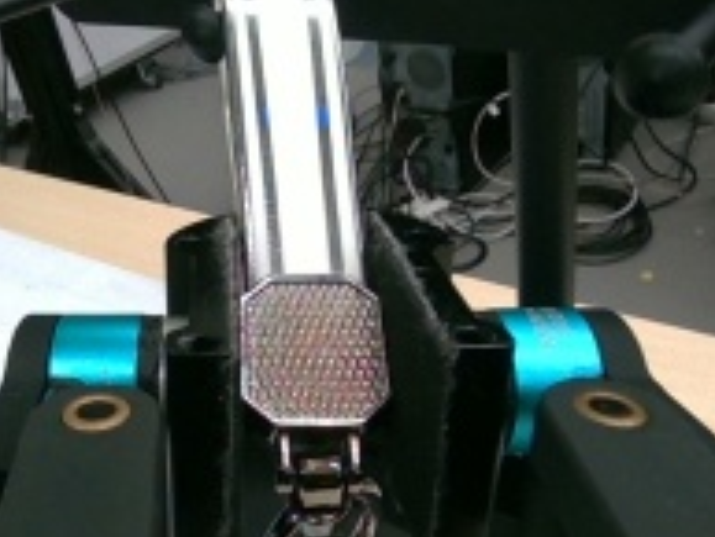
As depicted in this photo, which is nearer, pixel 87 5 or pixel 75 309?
pixel 87 5

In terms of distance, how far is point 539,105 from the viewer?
0.15 m

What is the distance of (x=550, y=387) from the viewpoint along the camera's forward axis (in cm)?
7.7

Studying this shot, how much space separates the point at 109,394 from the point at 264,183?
1.69 inches

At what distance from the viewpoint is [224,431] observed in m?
0.08

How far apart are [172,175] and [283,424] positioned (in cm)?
198.8

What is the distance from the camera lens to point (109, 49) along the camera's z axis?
95.20 inches

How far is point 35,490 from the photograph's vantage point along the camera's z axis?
5.6 cm

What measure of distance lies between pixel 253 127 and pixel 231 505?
51mm

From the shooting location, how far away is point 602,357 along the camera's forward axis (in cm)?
8.4

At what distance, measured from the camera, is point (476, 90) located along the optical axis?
1708 mm

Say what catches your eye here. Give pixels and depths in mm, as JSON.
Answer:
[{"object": "white key strap", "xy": [287, 105], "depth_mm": 110}]

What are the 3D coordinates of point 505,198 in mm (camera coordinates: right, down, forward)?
(294, -146, 1731)

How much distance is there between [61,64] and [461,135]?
81.6 centimetres

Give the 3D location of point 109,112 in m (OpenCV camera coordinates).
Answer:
(-0.759, -0.477, 2.370)

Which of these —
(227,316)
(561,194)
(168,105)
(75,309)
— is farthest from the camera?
(168,105)

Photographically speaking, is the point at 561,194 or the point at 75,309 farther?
the point at 75,309

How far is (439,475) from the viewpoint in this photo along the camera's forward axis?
0.273 feet
